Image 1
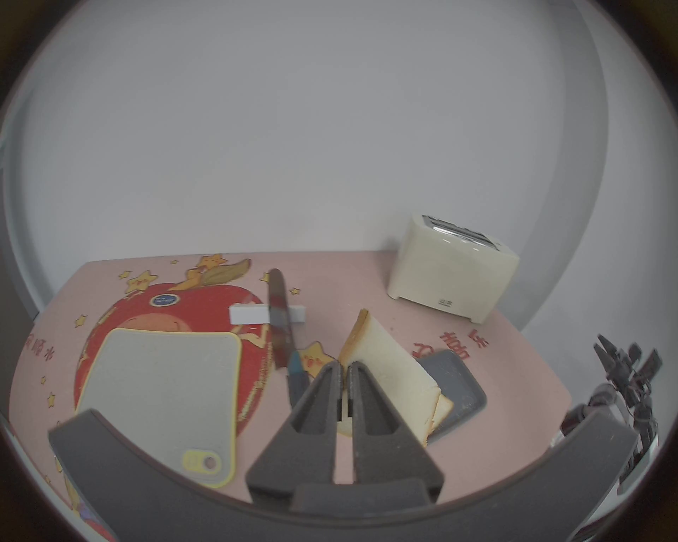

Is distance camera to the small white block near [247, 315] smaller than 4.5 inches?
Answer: nope
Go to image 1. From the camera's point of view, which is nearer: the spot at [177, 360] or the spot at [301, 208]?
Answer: the spot at [177, 360]
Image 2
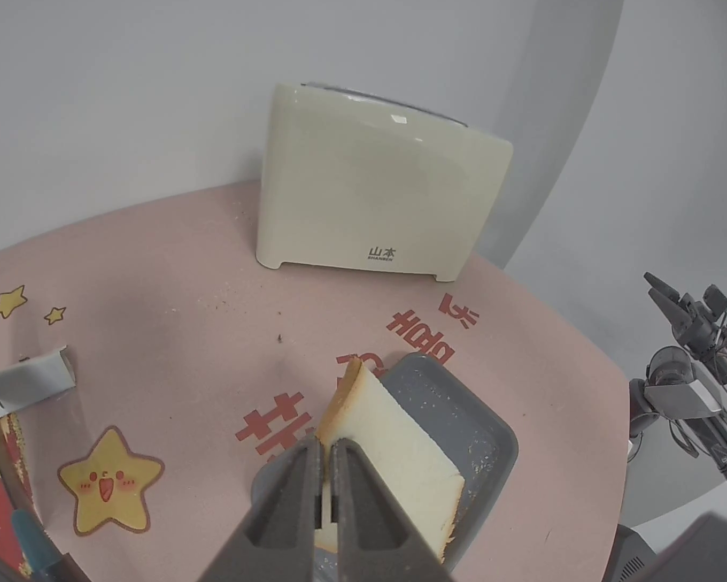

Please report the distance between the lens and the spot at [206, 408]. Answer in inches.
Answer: 5.8 inches
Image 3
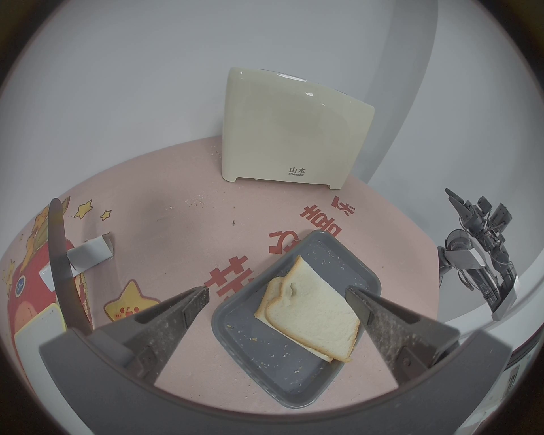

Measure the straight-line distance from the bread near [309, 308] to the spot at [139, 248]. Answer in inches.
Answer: 10.9 inches
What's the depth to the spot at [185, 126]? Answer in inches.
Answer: 11.4 inches
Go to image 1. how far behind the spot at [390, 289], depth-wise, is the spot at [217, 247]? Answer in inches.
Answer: 2.6 inches
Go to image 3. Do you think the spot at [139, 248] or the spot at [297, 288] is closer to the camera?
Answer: the spot at [297, 288]
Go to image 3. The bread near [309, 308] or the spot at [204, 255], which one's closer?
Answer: the bread near [309, 308]
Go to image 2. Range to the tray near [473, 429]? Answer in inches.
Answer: 7.6 inches
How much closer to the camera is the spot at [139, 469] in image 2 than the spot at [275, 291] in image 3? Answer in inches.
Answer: 2.6 inches
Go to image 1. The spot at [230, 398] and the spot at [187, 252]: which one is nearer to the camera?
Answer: the spot at [230, 398]
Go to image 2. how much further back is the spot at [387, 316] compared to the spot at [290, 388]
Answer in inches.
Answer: 3.1 inches
